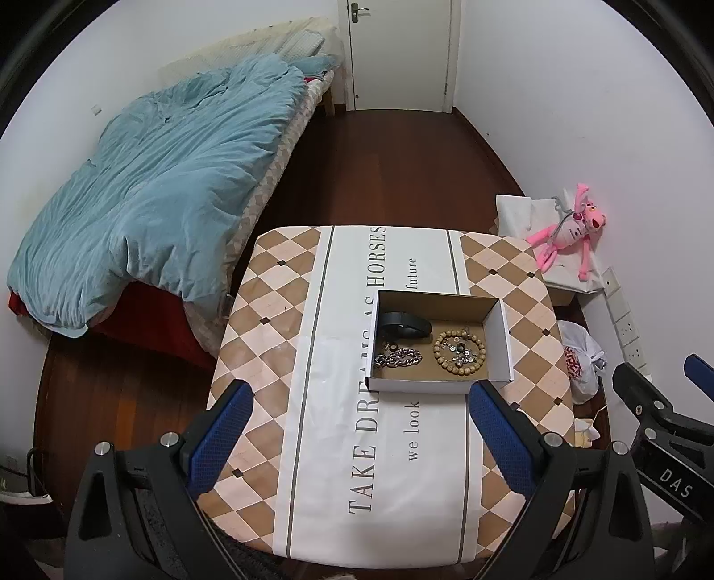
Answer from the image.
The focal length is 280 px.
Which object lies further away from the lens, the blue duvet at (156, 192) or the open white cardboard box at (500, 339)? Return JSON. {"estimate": "blue duvet"}
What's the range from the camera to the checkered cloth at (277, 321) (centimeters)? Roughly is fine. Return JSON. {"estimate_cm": 43}
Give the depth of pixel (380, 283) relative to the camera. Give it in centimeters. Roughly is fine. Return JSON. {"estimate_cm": 45}
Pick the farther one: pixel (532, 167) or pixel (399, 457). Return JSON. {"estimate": "pixel (532, 167)"}
